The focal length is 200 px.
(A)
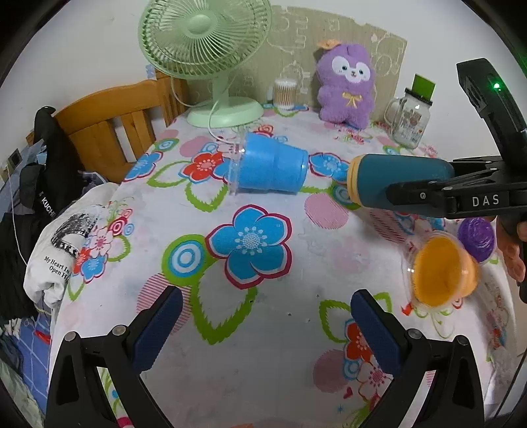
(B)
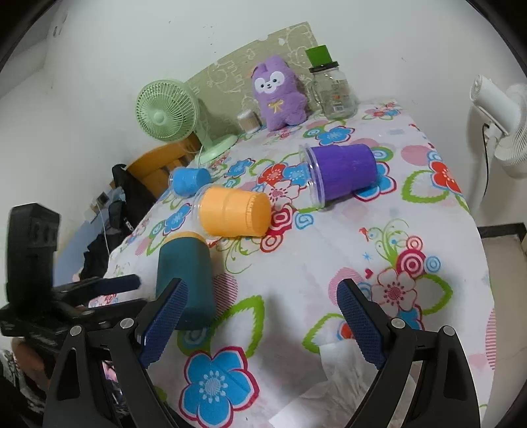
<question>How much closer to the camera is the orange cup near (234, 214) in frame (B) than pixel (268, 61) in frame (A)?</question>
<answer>0.146 m.</answer>
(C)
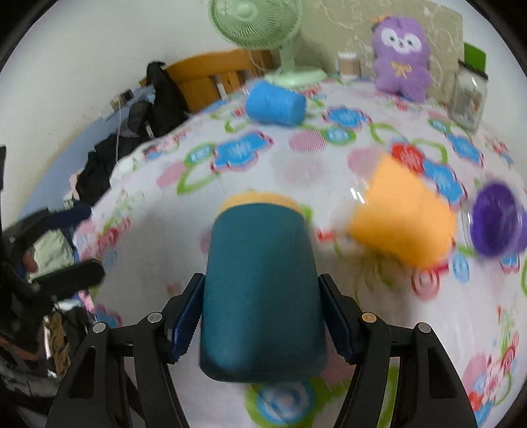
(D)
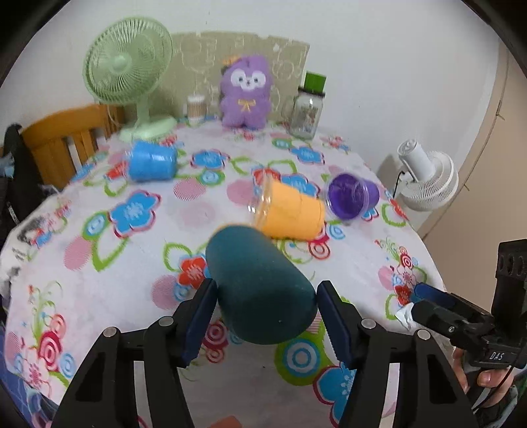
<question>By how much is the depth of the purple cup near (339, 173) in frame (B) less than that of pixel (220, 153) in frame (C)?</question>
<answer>0.078 m.</answer>
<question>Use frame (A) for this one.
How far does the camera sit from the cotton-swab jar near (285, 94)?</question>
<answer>~0.400 m.</answer>
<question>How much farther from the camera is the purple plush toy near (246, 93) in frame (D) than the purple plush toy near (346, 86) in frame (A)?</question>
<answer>0.105 m.</answer>
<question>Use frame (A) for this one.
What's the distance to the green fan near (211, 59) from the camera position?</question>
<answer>~0.228 m.</answer>
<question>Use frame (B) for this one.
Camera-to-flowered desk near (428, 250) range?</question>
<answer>~0.136 m.</answer>
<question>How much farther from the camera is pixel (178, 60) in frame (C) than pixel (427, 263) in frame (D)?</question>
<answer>0.372 m.</answer>
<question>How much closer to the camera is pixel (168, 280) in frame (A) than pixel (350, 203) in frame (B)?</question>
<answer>0.050 m.</answer>
